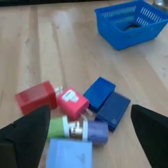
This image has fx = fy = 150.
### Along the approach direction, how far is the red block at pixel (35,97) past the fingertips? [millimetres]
about 97mm

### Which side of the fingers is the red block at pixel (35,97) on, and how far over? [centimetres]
left: 6.8cm

